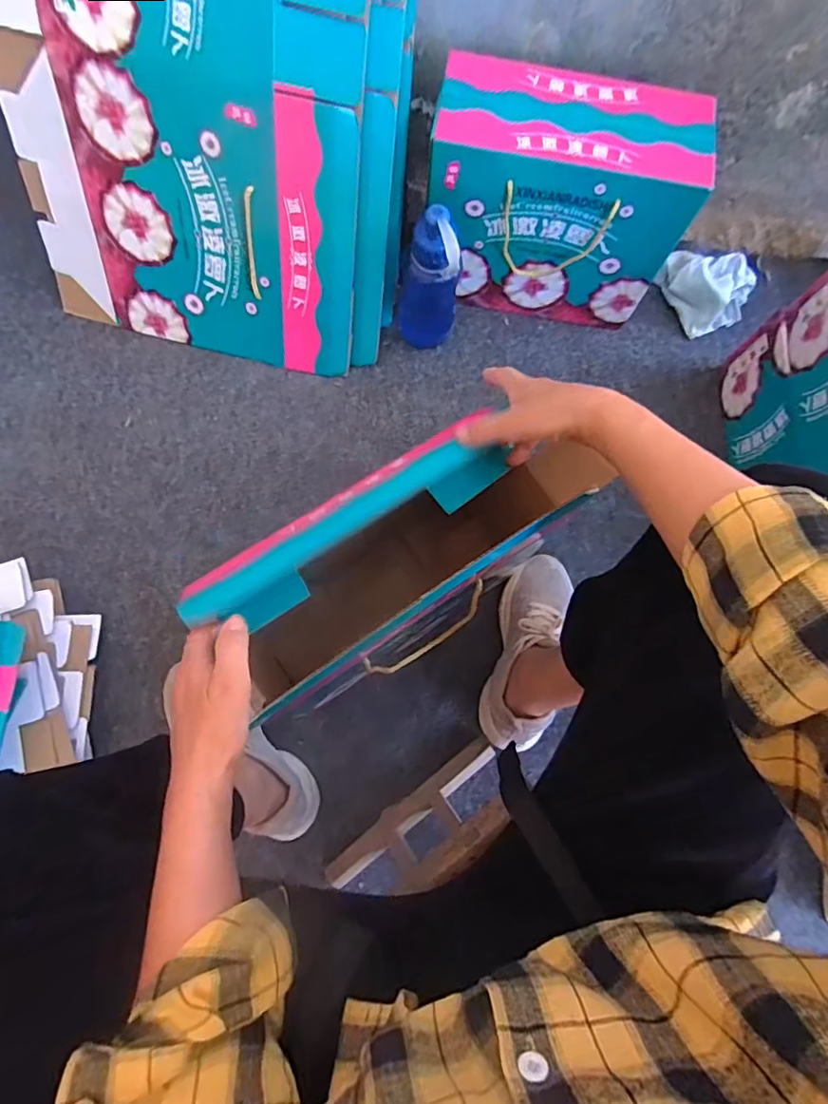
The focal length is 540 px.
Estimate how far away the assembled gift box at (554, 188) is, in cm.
76.3
